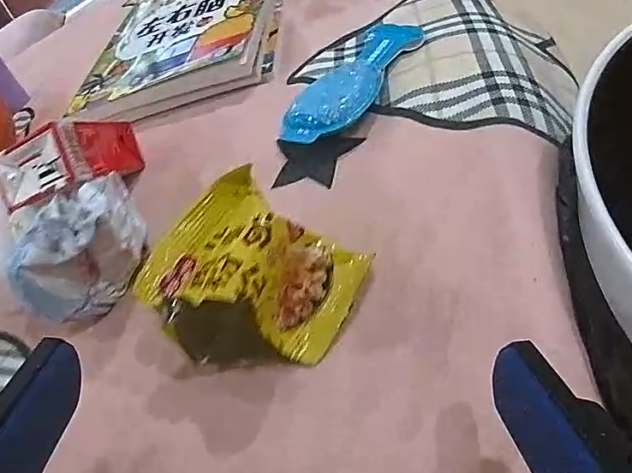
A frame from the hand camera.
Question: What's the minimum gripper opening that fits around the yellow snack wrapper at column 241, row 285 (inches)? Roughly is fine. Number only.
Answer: 3

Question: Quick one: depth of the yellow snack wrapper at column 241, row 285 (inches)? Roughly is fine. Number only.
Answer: 6

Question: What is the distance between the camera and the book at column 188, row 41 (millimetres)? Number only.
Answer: 360

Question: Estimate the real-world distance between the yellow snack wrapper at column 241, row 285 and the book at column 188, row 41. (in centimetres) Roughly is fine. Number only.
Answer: 25

